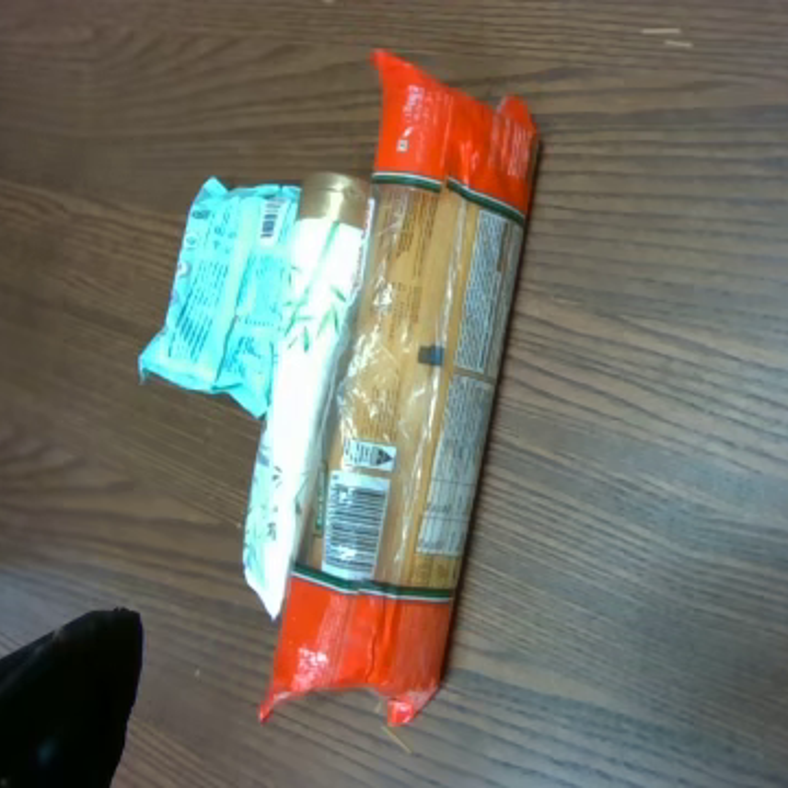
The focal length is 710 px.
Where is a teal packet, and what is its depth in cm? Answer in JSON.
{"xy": [209, 353], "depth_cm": 38.1}
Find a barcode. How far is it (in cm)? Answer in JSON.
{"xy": [355, 515], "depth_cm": 30.6}
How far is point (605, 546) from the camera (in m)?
0.32
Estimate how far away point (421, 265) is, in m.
0.32
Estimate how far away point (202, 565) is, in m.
0.40
